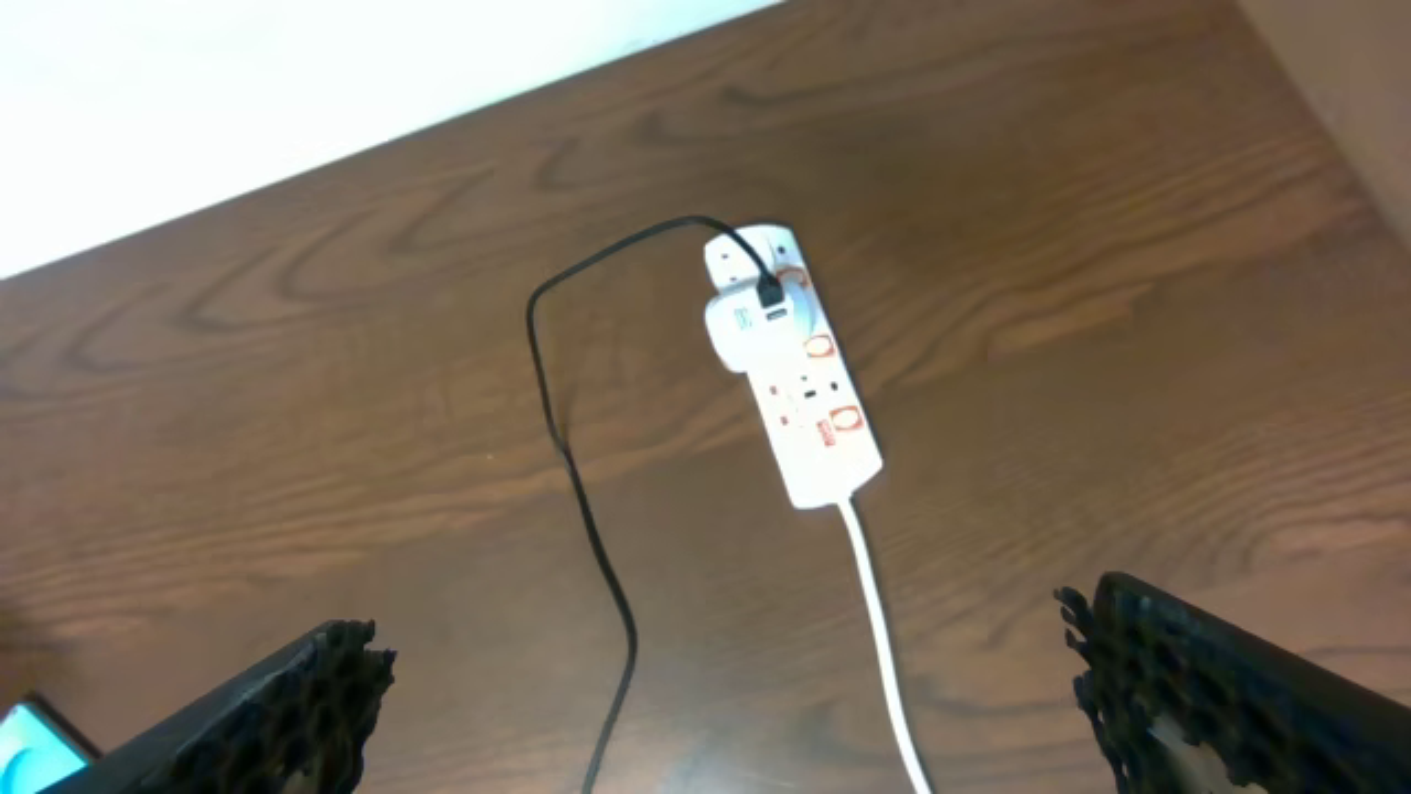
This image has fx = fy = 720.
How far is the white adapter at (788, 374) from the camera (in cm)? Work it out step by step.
True span: about 19.7 cm
Edges: (733, 242), (841, 501)
Span in pixels = sqrt((841 - 733)^2 + (501 - 242)^2) = 281 px
Depth = focal length * true span / span in pixels = 720 * 19.7 / 281 = 50.5 cm
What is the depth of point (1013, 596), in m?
0.453
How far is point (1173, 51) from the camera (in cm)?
53.5
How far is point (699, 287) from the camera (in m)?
0.542
